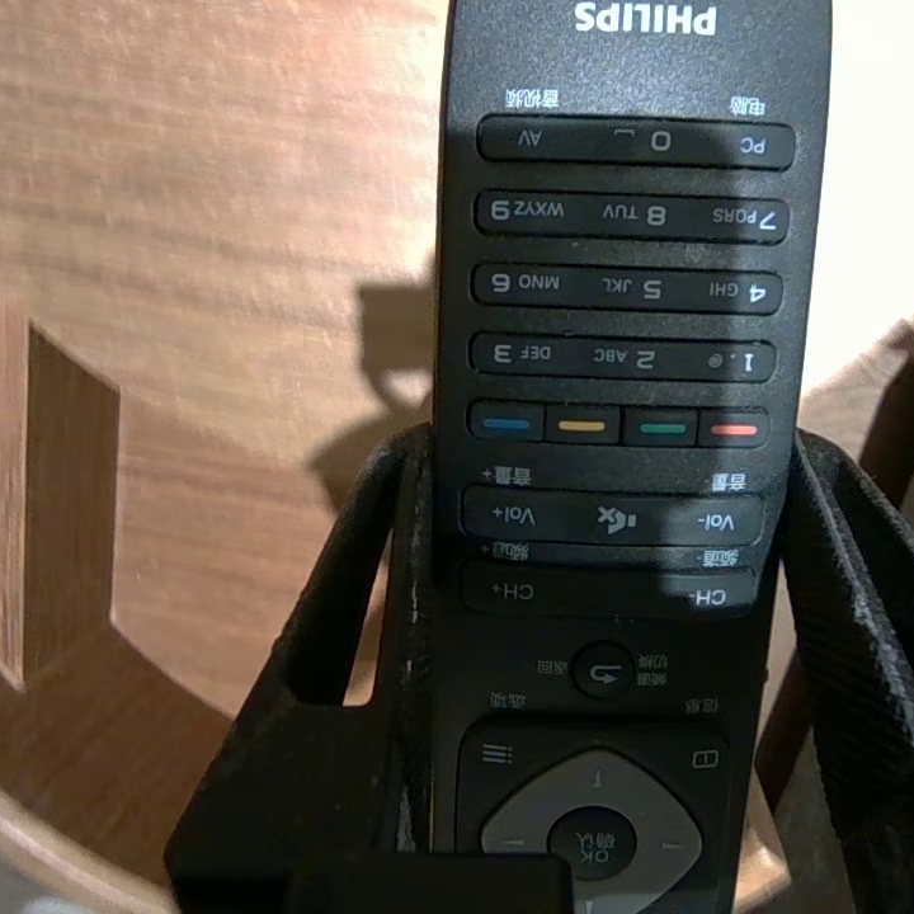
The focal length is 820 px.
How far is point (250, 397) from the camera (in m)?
0.243
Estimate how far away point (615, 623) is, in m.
0.093
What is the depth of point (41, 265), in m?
0.240
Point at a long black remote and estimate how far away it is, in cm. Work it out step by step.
Position in the image: (634, 109)
Opposite edges: (435, 442), (789, 461)
Size in the image = √((789 − 435)² + (461 − 442)²) = 355 px
Real size ≈ 3.9 cm
Depth = focal length × real size / size in the image = 820 × 3.9 / 355 = 9.0 cm
